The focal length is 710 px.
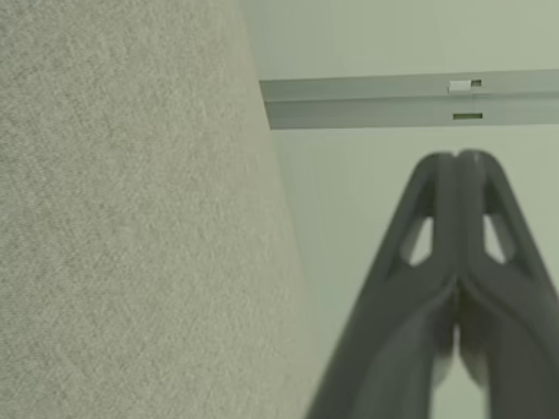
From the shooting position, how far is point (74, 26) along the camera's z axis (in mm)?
258

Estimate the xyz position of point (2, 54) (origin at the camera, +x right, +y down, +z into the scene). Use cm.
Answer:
(-8.1, -4.7, 22.6)

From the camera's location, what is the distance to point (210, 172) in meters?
0.37

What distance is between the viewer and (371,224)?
34.99 inches

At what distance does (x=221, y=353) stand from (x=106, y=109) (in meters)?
0.15

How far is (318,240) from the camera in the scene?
0.93 m

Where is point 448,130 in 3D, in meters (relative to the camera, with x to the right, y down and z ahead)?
(0.190, -0.088, 0.775)

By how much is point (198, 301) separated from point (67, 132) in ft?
0.41

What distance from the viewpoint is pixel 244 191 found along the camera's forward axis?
0.41 meters

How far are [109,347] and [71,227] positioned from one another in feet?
0.17

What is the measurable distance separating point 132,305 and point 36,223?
6.5cm

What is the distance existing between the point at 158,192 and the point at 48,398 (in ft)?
0.31

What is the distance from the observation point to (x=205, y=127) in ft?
1.18

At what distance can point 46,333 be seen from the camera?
25.0 centimetres

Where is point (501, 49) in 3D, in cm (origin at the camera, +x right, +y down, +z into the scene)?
(23.0, -16.6, 69.7)

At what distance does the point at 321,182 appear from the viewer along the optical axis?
2.871ft

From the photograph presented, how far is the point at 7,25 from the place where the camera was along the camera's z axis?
22.8 cm
